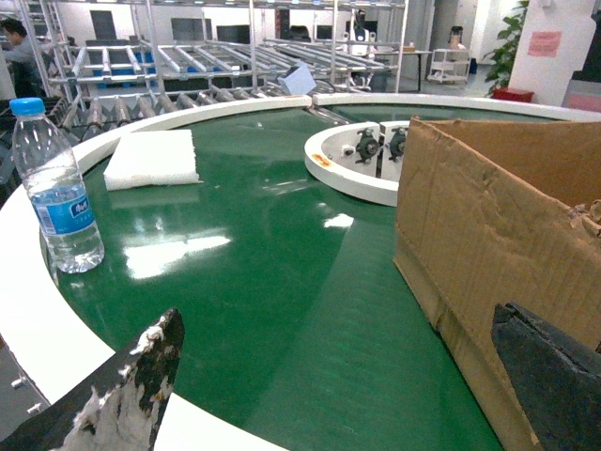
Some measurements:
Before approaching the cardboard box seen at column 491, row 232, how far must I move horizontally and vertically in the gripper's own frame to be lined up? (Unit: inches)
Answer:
Shift 5.2 in to the right and 3.0 in down.
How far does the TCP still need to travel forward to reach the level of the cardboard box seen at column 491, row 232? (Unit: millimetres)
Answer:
It's 175 mm.
